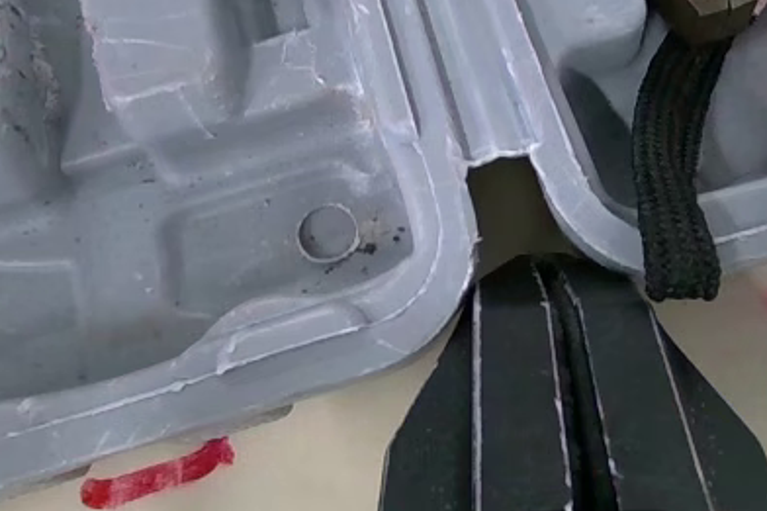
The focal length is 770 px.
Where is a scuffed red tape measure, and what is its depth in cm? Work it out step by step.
Position in the image: (100, 494)
Opposite edges: (80, 499), (234, 452)
Apparent size = sqrt((234 - 80)**2 + (499 - 452)**2) = 161 px
True size ~ 2.2 cm
Distance from the camera = focal length * true size / apparent size = 770 * 2.2 / 161 = 10.5 cm
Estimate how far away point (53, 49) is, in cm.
11.2
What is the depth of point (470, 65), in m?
0.092
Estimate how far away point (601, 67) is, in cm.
10.1
